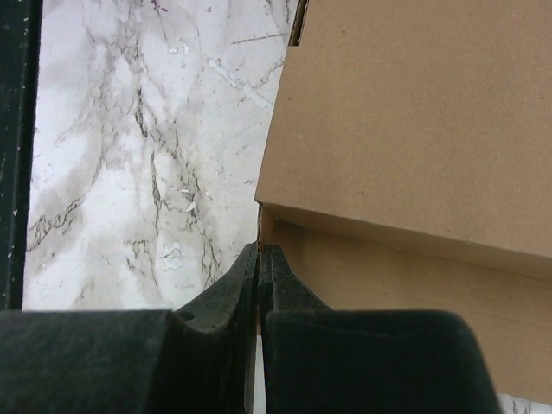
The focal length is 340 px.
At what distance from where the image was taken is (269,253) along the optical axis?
12.7 centimetres

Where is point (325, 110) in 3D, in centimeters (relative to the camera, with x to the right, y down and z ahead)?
(1.8, -3.5, 12.4)

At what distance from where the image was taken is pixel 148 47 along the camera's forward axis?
20.4 cm

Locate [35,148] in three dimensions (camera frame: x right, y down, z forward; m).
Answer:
(-0.144, -0.035, 0.203)

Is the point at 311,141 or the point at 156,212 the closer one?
the point at 311,141

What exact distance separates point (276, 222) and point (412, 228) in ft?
0.22

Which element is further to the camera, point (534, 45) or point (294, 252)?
point (294, 252)

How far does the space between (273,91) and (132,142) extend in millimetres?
86

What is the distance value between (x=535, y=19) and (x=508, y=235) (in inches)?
3.13

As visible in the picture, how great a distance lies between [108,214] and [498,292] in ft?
0.66

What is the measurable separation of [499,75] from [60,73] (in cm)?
23.2

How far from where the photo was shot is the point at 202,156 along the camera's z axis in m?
0.19

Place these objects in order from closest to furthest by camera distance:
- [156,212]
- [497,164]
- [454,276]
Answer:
1. [497,164]
2. [454,276]
3. [156,212]

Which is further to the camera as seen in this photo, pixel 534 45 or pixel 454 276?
pixel 454 276

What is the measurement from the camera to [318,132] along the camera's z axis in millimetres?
123

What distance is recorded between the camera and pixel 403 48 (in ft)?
0.41

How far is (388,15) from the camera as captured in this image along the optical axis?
0.420 feet

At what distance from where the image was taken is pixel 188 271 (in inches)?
7.26

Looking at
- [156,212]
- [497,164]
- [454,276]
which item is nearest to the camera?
[497,164]

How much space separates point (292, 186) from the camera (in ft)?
0.40

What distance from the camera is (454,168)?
0.12 m

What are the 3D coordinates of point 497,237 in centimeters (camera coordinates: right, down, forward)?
(7.4, 1.0, 11.3)

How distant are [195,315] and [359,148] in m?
0.08
